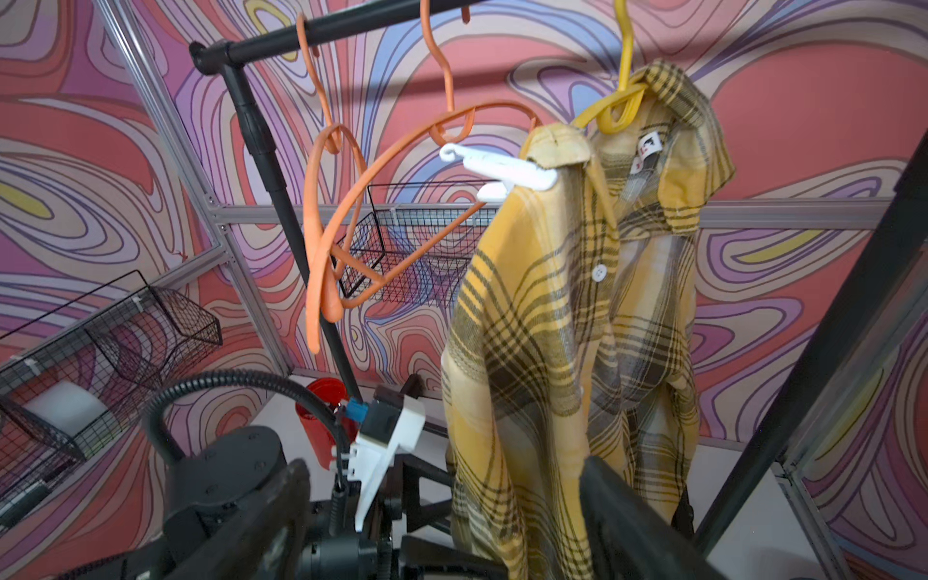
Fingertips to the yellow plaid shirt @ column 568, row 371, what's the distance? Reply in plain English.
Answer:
From the end effector fingertips to the yellow plaid shirt it is 13.3 centimetres.
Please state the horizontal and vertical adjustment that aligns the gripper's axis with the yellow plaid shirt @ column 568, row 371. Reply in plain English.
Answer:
The in-plane displacement from the gripper axis to the yellow plaid shirt @ column 568, row 371 amounts to 7.4 centimetres right and 4.6 centimetres down.
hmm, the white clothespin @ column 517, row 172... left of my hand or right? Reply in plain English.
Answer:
Measured against the claw, the white clothespin @ column 517, row 172 lies right.
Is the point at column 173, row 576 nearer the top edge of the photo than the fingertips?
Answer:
No.
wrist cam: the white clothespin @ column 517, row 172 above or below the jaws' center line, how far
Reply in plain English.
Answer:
In the gripper's frame, the white clothespin @ column 517, row 172 sits relative to its pointing line, up or down, at 6.2 centimetres up.
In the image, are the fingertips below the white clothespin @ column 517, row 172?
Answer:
Yes.
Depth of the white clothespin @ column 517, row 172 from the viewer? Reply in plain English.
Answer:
The distance between the camera and the white clothespin @ column 517, row 172 comes out to 18.2 centimetres.
